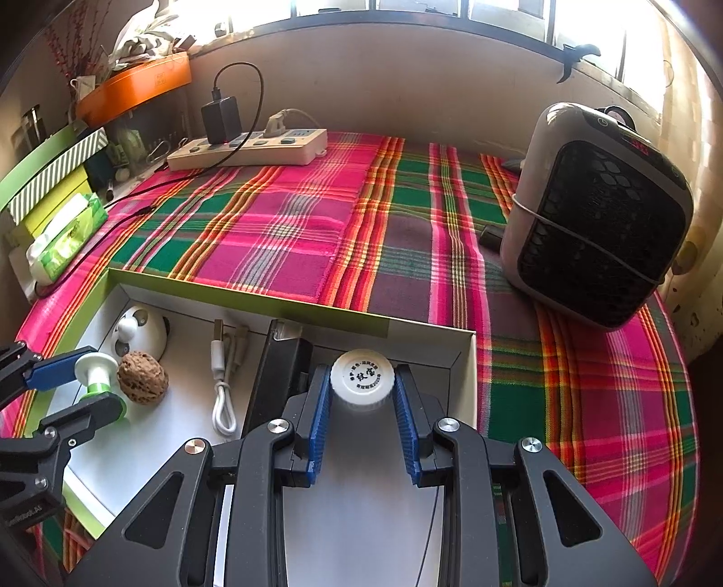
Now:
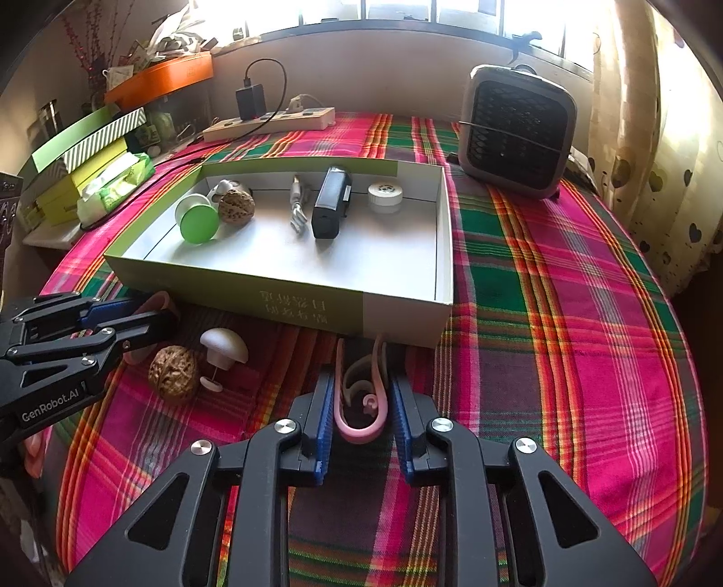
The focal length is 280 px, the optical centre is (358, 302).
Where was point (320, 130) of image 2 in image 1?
[303, 166]
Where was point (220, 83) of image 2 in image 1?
[201, 88]
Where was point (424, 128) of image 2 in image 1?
[446, 166]
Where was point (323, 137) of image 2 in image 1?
[303, 181]
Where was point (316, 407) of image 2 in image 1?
on the gripper
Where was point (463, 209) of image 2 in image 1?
[497, 382]
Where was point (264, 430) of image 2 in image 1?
on the gripper
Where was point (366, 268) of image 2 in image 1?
[318, 537]
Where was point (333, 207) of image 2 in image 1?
hidden
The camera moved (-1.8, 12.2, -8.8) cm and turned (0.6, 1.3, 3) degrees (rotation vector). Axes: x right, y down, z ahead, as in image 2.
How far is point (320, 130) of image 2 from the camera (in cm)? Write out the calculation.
Same point in image 1: (303, 166)
Lens distortion: too large to triangulate
Depth by eye ≈ 38.5 cm
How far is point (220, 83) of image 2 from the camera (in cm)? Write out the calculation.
Same point in image 1: (201, 88)
Lens distortion: too large to triangulate
Depth by eye ≈ 45.4 cm
